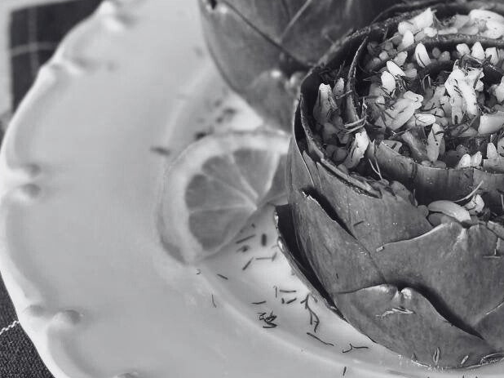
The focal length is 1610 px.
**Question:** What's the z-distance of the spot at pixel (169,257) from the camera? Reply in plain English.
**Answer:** As far as I can tell, the spot at pixel (169,257) is 458 mm from the camera.

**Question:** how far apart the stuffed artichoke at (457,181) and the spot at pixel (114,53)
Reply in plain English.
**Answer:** Measured in 3D, the distance from the stuffed artichoke at (457,181) to the spot at pixel (114,53) is 175 mm.

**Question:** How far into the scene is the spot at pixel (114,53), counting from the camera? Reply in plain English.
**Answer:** The range from the camera to the spot at pixel (114,53) is 527 mm.

